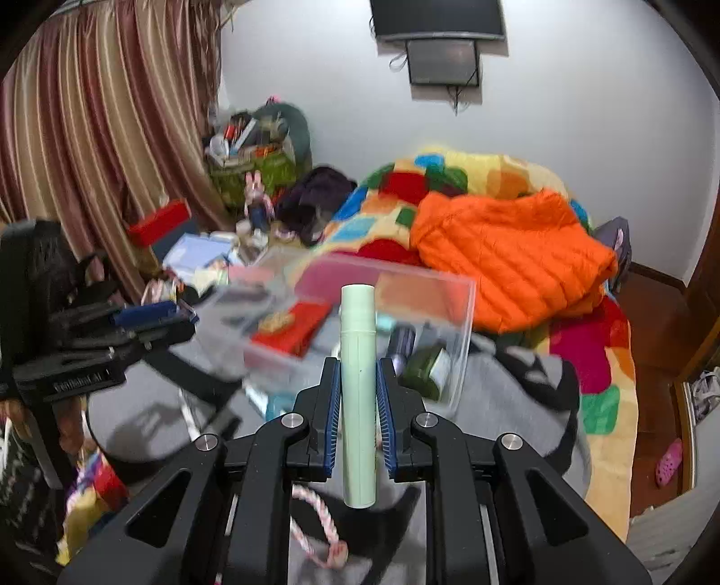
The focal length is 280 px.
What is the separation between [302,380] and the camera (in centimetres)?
21.6

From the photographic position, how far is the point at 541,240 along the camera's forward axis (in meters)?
0.472

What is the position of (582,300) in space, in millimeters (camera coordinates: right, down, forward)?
(448, 4, 410)

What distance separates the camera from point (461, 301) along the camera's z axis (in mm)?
290

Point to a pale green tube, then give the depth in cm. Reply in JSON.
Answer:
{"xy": [358, 386], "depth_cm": 11.2}

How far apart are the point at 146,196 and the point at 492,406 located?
1.987 metres

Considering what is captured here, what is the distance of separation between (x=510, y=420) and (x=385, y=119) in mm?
1762

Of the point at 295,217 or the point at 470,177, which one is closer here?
the point at 470,177

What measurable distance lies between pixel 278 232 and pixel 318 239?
8.33 inches

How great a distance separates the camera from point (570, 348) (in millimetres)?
391

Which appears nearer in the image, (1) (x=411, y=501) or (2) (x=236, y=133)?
(1) (x=411, y=501)

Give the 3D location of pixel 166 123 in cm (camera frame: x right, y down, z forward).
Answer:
(-121.9, -113.6, 122.6)

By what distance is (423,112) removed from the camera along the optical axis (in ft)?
4.436

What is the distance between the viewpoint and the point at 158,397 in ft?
0.829

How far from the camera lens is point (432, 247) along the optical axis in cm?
57.1

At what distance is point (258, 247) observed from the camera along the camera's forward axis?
3.493 feet

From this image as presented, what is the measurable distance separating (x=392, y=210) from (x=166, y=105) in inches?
68.11

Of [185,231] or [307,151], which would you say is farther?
[307,151]
